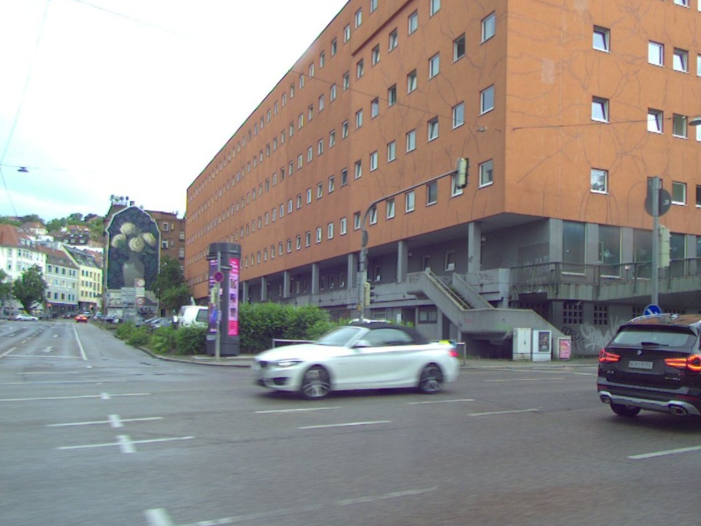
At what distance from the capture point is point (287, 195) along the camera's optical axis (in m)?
66.7

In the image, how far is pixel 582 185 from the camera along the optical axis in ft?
119

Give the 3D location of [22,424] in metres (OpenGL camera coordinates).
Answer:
(-4.27, -2.02, -7.94)

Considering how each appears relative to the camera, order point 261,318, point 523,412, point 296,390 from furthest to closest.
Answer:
1. point 261,318
2. point 296,390
3. point 523,412

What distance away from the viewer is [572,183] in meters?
36.0

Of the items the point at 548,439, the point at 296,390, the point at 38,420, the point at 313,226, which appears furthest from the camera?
the point at 313,226

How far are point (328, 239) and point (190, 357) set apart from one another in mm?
31364

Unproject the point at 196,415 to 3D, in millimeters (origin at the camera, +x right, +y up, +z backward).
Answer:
(-2194, -2080, -8716)

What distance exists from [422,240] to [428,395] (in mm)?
35781

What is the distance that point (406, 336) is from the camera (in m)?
13.3

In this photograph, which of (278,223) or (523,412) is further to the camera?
(278,223)

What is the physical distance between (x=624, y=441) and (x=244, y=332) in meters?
22.9

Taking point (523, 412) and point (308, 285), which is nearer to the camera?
point (523, 412)

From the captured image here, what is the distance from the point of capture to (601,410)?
999 cm

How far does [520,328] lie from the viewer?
29.8 metres

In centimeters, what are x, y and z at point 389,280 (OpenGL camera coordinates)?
(272, -123, -4435)

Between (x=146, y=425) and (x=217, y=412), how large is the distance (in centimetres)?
148

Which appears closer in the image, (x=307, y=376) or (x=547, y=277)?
(x=307, y=376)

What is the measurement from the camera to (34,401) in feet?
33.1

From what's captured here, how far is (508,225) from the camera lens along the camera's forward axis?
38053mm

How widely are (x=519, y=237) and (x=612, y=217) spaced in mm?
5481

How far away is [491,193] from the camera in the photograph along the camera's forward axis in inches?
1365

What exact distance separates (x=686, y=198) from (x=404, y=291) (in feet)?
59.7
